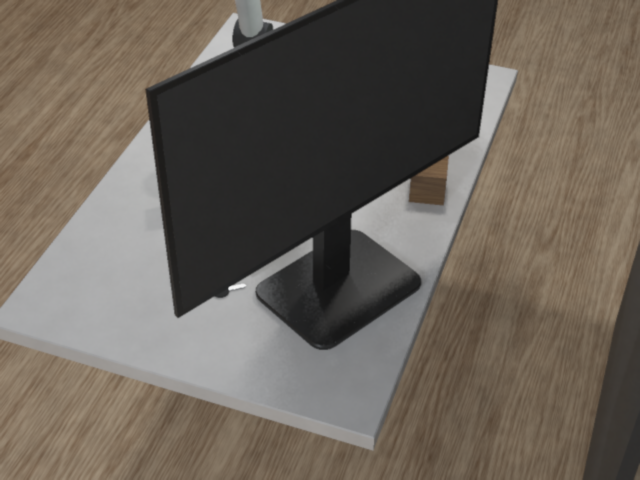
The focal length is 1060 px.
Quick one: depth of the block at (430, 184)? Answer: Around 1.7 m.
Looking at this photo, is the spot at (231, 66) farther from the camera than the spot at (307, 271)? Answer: No.
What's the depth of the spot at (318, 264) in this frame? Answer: Around 1.6 m.
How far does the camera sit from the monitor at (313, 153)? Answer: Around 1.4 m.
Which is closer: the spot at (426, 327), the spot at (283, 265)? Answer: The spot at (283, 265).
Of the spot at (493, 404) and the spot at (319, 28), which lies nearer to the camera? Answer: The spot at (319, 28).
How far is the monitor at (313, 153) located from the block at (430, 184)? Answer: Around 0.4 m.
